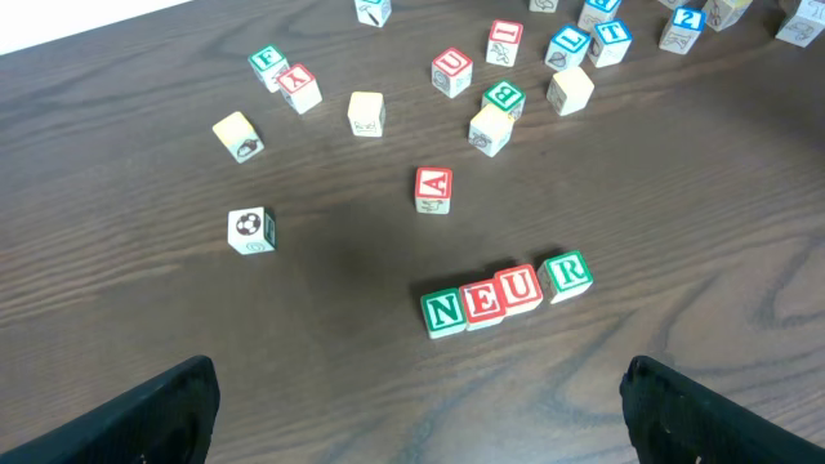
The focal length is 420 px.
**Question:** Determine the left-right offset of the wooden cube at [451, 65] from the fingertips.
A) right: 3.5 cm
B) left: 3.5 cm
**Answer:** A

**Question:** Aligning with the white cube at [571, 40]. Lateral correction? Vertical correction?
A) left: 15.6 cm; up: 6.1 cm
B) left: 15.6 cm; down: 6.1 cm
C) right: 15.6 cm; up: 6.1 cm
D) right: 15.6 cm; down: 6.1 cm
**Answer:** C

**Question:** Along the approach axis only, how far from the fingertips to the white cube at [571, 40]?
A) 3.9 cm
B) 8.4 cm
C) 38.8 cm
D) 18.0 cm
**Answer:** C

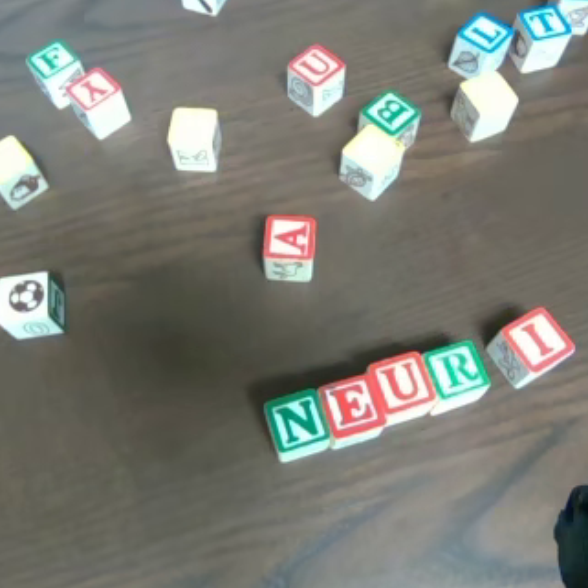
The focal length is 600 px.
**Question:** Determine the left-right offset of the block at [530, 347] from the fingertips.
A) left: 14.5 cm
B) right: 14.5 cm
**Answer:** B

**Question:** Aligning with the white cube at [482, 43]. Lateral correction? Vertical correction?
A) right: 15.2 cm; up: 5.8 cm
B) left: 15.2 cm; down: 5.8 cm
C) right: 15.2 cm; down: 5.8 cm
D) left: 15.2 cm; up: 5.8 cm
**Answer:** A

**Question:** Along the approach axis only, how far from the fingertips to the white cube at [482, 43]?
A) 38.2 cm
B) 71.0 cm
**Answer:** A

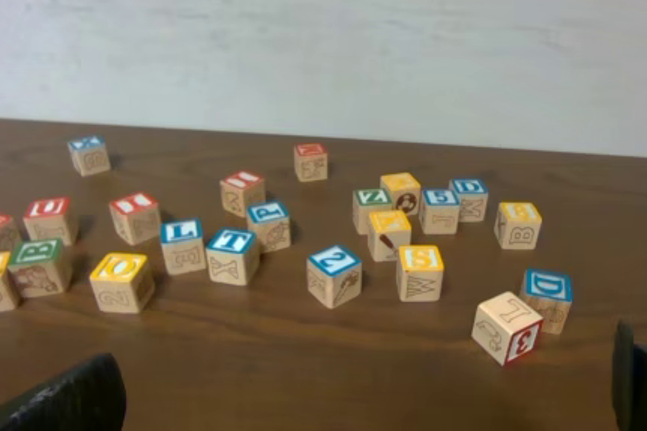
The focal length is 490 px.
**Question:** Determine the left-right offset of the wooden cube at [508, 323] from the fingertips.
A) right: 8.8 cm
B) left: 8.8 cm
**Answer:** A

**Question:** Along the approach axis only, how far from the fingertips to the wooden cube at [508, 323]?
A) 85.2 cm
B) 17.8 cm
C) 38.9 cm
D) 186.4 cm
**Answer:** B

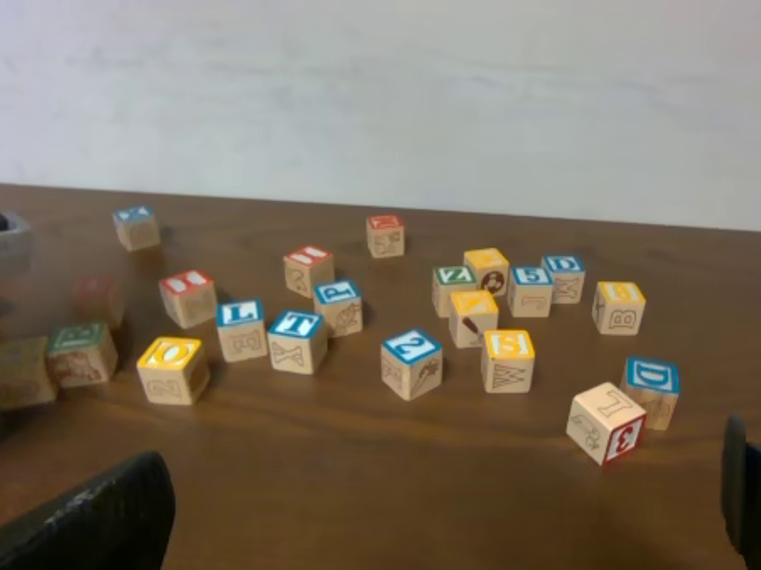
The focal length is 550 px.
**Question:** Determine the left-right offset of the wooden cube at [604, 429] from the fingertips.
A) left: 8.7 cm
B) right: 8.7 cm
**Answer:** B

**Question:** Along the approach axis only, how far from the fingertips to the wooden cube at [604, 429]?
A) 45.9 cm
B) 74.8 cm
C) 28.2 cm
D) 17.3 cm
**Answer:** D

